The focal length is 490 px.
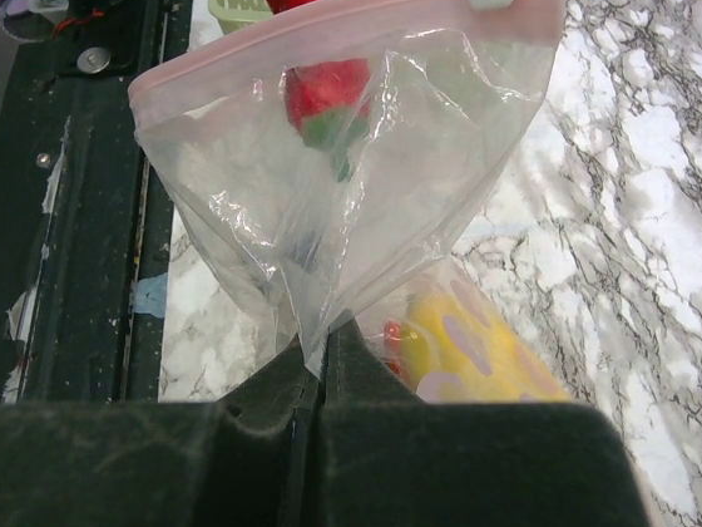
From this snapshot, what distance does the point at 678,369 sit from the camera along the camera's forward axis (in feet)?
0.957

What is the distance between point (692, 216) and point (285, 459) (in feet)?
1.219

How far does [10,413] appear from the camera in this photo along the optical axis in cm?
3.4

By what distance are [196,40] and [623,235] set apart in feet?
1.245

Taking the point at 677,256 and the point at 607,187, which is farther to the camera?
the point at 607,187

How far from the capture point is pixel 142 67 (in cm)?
41.8

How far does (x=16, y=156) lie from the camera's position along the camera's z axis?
38.9 centimetres

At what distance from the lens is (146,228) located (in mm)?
365

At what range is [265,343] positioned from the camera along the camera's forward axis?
31.3 cm

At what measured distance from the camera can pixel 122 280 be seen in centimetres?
34.6

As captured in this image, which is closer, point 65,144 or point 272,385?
point 272,385

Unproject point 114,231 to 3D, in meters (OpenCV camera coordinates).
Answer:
(-0.174, -0.024, 0.360)

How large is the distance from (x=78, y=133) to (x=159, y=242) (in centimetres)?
12.7

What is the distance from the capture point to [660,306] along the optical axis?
308mm

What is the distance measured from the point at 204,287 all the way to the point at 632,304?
27.9 centimetres

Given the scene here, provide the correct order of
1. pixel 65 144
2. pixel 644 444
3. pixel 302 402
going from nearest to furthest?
pixel 302 402, pixel 644 444, pixel 65 144

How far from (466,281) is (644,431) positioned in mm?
132

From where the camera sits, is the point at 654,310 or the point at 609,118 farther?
the point at 609,118

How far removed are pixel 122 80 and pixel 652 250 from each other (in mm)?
432

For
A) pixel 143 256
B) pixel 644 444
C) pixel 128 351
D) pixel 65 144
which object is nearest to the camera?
pixel 644 444

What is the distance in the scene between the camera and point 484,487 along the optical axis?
3.1cm

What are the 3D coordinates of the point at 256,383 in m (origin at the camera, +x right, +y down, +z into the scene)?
(-0.017, 0.022, 0.090)

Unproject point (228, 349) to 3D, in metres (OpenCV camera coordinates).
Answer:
(-0.078, 0.055, 0.317)
